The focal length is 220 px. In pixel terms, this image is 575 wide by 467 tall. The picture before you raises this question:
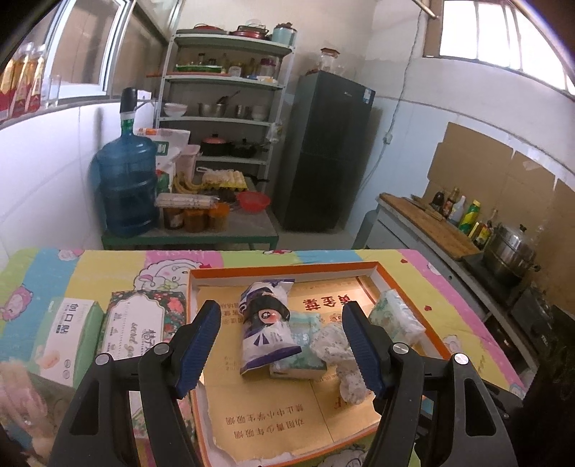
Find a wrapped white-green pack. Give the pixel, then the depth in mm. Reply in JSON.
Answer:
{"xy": [393, 314], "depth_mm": 226}

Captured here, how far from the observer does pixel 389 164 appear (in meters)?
1.70

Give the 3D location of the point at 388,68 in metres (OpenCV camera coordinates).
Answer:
(1.008, -1.712, 1.436)

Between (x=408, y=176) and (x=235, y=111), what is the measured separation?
161.5 centimetres

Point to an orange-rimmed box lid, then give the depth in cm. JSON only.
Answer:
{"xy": [287, 268], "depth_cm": 30.0}

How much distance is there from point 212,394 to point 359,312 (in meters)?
0.16

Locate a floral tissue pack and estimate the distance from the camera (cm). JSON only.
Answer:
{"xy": [140, 319], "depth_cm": 15.4}

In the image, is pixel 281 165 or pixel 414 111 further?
pixel 281 165

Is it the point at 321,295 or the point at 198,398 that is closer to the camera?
the point at 198,398

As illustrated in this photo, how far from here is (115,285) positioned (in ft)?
0.78

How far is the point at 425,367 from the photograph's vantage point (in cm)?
6.4

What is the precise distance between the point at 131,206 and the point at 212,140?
1.18 m

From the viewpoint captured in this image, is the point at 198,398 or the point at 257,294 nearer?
the point at 198,398

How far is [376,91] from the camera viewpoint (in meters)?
1.66

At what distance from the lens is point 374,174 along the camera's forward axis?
1.88 meters

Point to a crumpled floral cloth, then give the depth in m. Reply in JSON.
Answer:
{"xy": [336, 353], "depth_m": 0.165}

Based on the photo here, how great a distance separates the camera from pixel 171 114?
4.490ft

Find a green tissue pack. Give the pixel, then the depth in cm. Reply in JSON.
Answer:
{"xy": [300, 357], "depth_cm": 18.6}

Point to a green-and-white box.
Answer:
[72,330]

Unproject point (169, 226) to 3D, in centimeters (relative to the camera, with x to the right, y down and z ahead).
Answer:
(-48.5, -8.2, 85.8)

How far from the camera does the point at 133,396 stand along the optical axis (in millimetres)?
101

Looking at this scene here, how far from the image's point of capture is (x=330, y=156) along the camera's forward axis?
1779 millimetres

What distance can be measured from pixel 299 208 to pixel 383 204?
0.99 metres
